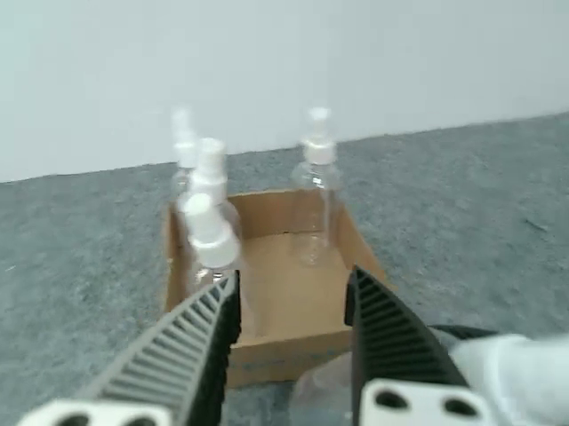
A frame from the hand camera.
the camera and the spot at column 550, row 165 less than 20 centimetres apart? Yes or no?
No.
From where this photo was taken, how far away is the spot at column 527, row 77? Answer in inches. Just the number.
23.7
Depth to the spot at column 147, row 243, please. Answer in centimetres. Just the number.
38.5
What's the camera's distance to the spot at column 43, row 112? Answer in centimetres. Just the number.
42.2
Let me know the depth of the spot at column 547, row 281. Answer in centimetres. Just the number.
37.0
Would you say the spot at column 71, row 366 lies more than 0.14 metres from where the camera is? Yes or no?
Yes.
